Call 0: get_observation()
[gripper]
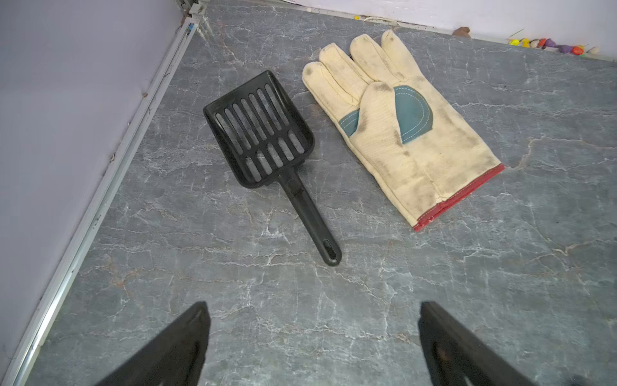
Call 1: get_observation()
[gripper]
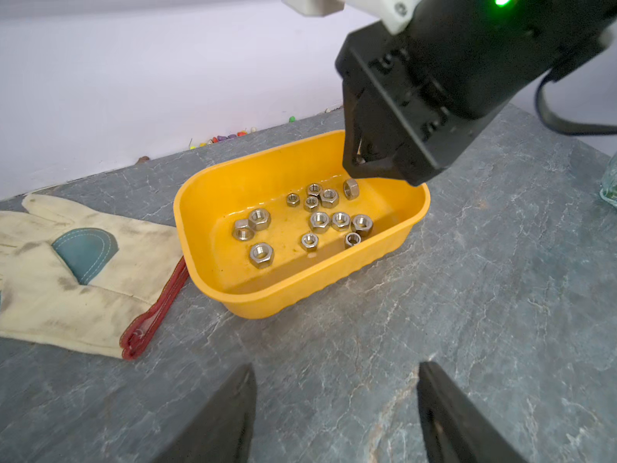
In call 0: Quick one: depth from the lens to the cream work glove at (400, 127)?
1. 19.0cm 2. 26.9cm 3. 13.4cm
2
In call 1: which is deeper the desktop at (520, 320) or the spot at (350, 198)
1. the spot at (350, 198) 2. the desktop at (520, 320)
1
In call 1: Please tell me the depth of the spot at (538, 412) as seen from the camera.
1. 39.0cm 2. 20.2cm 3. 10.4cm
2
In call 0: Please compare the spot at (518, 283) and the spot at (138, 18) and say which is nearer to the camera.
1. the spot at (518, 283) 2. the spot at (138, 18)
1
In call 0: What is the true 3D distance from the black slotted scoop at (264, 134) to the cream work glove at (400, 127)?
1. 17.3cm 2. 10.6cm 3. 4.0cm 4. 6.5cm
1
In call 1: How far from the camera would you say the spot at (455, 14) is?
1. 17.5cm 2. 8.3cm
2
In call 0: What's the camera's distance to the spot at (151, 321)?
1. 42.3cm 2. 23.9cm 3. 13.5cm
2
